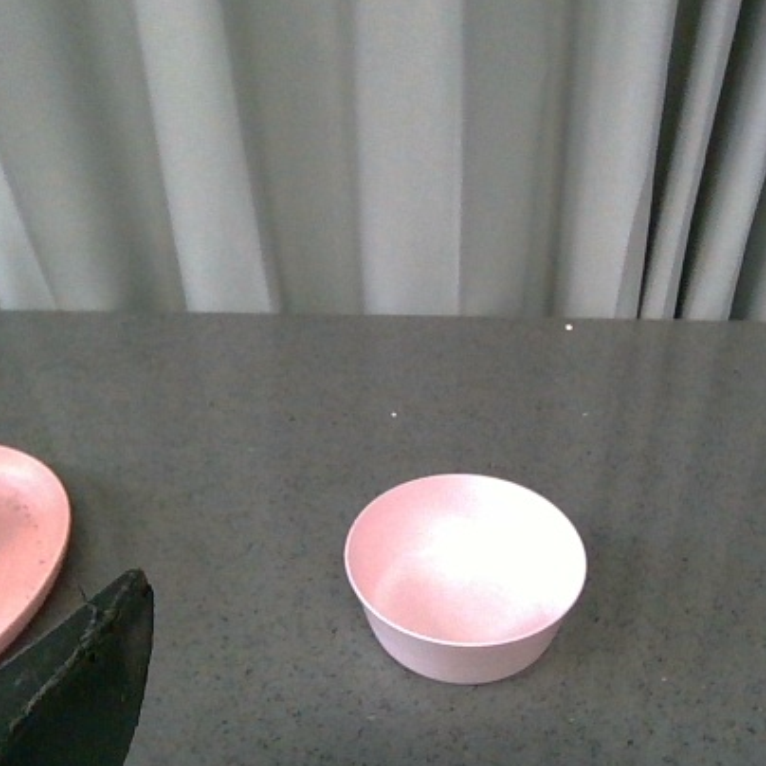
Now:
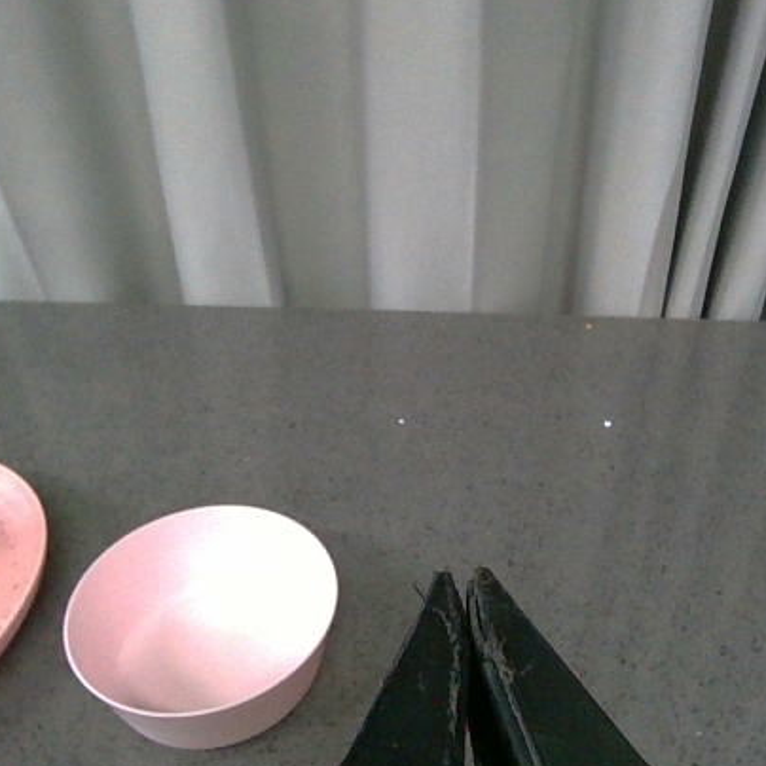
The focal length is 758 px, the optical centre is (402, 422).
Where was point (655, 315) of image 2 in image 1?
[630, 316]
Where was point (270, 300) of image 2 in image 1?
[269, 306]
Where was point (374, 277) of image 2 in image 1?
[367, 284]
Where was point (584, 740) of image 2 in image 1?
on the gripper
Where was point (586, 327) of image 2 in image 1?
[566, 327]
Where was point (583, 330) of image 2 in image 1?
[563, 331]
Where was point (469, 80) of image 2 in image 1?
[452, 99]
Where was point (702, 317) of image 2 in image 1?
[675, 317]
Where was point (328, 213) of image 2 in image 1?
[323, 224]
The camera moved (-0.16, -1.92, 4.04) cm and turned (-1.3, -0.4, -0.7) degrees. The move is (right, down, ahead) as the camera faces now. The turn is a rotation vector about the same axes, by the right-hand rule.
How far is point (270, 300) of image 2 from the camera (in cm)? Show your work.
In image 1: (269, 306)
Lens distortion: small
Without the rotation = (269, 306) rotated by (1.3, 0.4, 0.7) degrees = (275, 287)
Disparity in y = 287 − 300 = -13 px
Pixels from centre = 287 − 422 = -135 px
Depth = (focal length × move down − pixels from centre × move ahead) ÷ disparity = (758 × (-1.92) − (-135) × 4.04) ÷ (-13) = (-1455.36 − (-545.4)) ÷ (-13) = -909.96 ÷ (-13) = 70.0 cm
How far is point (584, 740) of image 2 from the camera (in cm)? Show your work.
In image 1: it moves with the camera, so can't triangulate
Depth by eye ≈ 6.9 cm
